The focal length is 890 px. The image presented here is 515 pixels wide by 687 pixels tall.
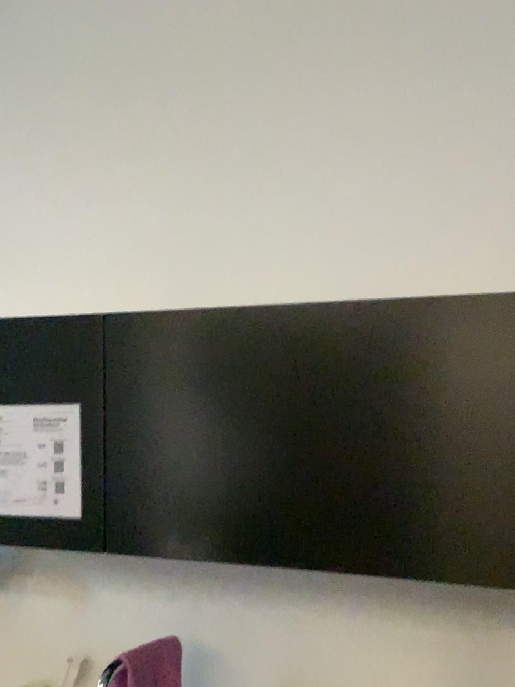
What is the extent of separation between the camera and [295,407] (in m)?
1.49

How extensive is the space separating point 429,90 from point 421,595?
38.9 inches

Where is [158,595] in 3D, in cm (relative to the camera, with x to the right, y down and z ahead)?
(-22, 57, 201)

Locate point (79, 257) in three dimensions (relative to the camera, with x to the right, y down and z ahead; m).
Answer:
(-0.42, -0.20, 2.11)

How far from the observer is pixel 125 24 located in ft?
6.82

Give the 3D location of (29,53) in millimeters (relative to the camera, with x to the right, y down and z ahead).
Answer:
(-563, -715, 2202)

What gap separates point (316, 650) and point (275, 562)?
0.42 meters

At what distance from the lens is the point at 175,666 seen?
1853 millimetres

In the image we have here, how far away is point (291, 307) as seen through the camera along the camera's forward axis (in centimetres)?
152

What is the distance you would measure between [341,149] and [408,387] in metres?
0.64

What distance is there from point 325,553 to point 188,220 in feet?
2.81

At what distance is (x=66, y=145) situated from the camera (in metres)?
2.14

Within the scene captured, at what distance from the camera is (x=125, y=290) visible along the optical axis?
6.70 feet

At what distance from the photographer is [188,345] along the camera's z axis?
1578mm

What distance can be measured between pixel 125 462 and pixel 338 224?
0.65 meters

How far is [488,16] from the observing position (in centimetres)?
170

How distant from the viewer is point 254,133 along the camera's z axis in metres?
1.92
